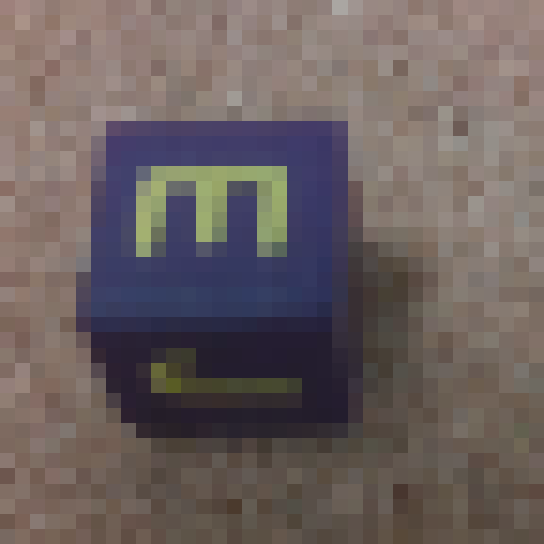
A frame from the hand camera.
(1) Determine whether the purple block @ (x=219, y=279) is positioned at a distance of less than 0.16 metres from the camera.
Solution: No.
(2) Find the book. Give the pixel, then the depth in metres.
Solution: No book in view, so I can't say.
